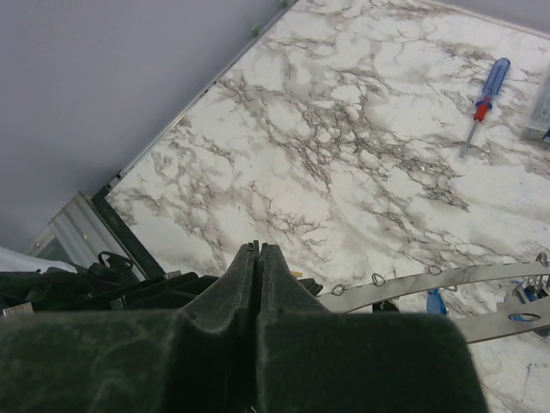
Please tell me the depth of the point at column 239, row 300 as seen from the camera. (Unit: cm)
8.4 cm.

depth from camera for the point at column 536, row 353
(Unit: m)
0.389 m.

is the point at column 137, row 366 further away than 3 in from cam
No.

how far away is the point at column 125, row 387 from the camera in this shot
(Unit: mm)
29 mm.

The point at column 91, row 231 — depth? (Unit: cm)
66.7 cm.

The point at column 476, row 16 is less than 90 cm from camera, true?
Yes.

